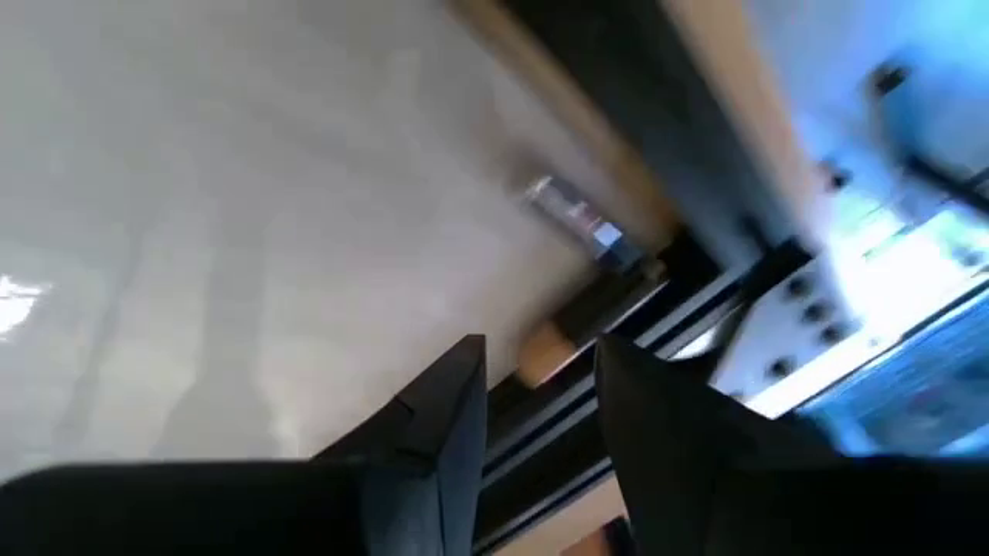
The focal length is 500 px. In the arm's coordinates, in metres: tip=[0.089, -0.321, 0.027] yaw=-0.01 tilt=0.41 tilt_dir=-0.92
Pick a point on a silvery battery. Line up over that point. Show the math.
Silvery battery: pixel (570, 212)
Spot straight below the gripper: (503, 273)
Gap right in the image ≈ 0.016 m
Gap up in the image ≈ 0.018 m
Image right, in the arm's axes = (cos(yaw), sin(yaw)) = (cos(-0.01), sin(-0.01)) = (1.000, -0.010)
Image up, in the arm's axes = (-sin(yaw), cos(yaw)) = (0.010, 1.000)
Move = gap right × image right + gap up × image up = 0.016 × (1.000, -0.010) + 0.018 × (0.010, 1.000) = (0.016, 0.018) m
New position = tip + move = (0.089, -0.321) + (0.016, 0.018) = (0.105, -0.303) m
Length of the move = √(0.016² + 0.018²) = 0.024 m
Lined up to begin with (within 0.02 m)? 0.024 ≥ 0.02, so no
